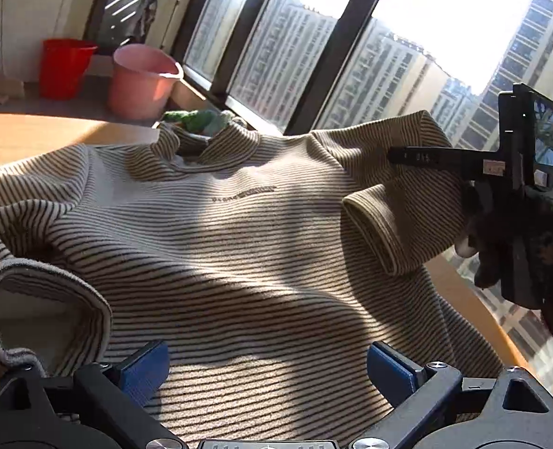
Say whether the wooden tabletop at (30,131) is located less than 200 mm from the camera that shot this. nope
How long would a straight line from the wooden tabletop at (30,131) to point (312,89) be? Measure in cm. It's about 121.1 cm.
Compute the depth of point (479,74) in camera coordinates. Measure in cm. 93.2 cm from the camera.
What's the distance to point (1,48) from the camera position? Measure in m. Maybe 1.317 m.
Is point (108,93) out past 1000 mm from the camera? yep
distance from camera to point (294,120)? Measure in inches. That's 55.7 in.
